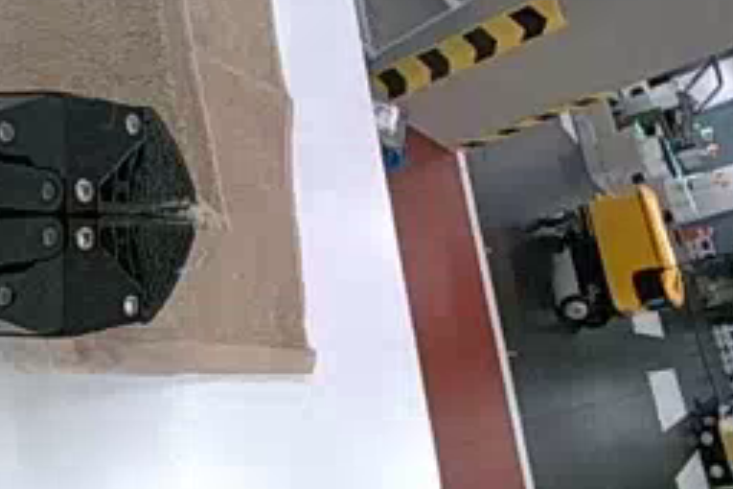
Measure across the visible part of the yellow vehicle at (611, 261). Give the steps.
True size ~ 75.2 cm
Opposite edges: (595, 199), (625, 316)
Size in the image = sqrt((625 - 595)**2 + (316 - 199)**2) = 121 px
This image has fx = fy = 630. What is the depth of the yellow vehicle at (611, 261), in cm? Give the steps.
Depth = focal length * true size / size in the image = 630 * 75.2 / 121 = 391.5 cm
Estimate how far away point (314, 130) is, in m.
0.512
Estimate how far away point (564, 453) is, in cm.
334.2
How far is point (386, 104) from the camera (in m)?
2.262
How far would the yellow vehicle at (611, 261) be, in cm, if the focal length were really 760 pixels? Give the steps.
Depth = focal length * true size / size in the image = 760 * 75.2 / 121 = 472.3 cm
